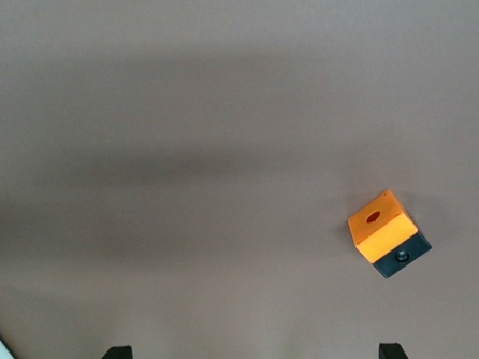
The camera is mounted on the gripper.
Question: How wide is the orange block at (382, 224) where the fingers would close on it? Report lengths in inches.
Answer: 2.9

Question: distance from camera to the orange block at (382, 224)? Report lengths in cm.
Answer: 50.7

